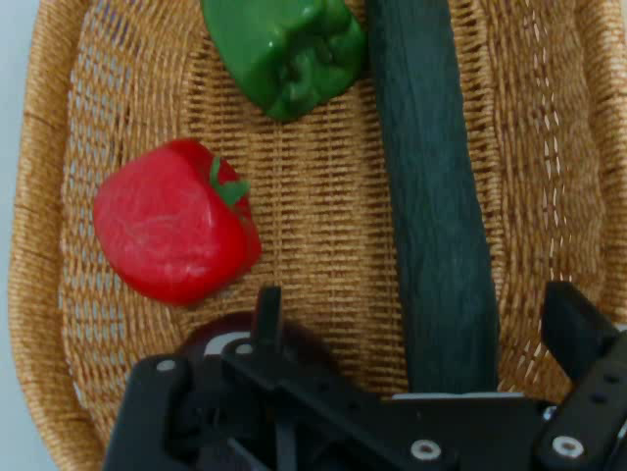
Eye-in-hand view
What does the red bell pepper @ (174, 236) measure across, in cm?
~8 cm

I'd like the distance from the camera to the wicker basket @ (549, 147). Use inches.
~10 in

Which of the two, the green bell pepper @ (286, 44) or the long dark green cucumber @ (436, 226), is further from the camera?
the green bell pepper

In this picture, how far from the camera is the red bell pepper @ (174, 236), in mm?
~257 mm

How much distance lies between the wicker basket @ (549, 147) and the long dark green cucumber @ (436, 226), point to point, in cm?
~7 cm

